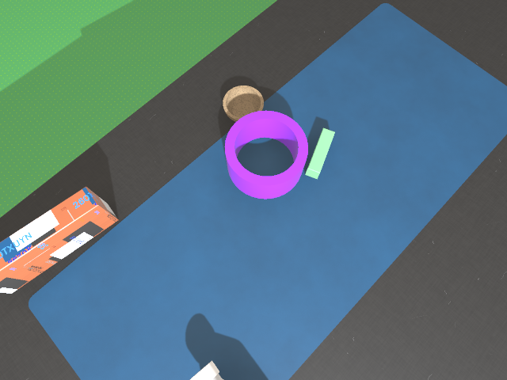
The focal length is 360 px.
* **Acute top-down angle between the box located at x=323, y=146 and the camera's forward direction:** 21 degrees
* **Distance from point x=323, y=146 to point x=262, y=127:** 8.1 centimeters
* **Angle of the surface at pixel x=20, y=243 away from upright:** 90 degrees
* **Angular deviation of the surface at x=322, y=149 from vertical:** 90 degrees
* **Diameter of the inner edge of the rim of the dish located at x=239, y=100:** 4.6 centimeters
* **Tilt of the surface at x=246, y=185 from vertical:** 0 degrees
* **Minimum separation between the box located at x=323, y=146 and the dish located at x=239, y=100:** 8.3 centimeters
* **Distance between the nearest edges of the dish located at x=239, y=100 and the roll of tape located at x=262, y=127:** 0.7 centimeters
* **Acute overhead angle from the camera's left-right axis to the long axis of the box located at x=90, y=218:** 38 degrees
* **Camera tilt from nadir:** 20 degrees
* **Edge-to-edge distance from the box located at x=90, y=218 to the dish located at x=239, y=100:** 18.9 centimeters
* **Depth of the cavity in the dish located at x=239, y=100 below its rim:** 1.9 centimeters
